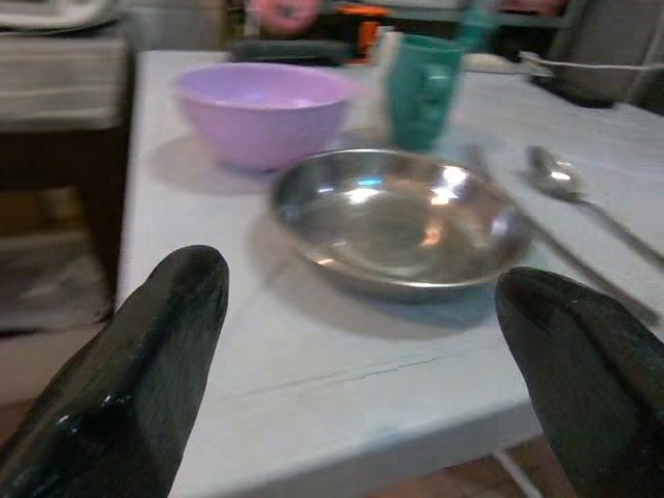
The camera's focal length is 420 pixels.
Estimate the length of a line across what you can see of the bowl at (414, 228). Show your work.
Real size ≈ 14.7 cm
Endpoints: (270, 200), (526, 251)
Size in the image = √((526 - 270)² + (251 - 200)²) = 261 px
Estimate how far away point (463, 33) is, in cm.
83.1
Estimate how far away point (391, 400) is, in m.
0.18
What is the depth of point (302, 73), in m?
0.39
